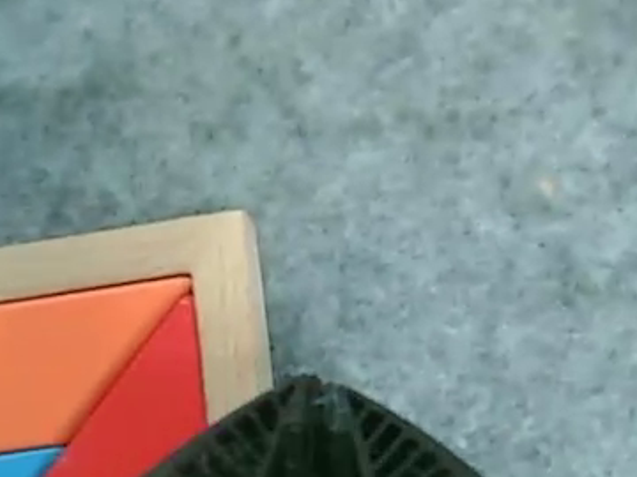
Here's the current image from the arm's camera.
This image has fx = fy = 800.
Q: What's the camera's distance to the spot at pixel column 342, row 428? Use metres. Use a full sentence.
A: Relative to the camera, the spot at pixel column 342, row 428 sits at a depth of 0.111 m.
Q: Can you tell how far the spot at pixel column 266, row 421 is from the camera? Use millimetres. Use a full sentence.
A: The camera sees the spot at pixel column 266, row 421 at a depth of 117 mm.
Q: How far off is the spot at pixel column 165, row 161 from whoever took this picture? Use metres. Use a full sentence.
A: Relative to the camera, the spot at pixel column 165, row 161 sits at a depth of 0.149 m.
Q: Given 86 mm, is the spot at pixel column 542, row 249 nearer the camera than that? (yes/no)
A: No
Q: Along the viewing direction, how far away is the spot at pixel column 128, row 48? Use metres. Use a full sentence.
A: The spot at pixel column 128, row 48 sits 0.154 m from the camera.
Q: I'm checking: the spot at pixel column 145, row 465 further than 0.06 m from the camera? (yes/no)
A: Yes
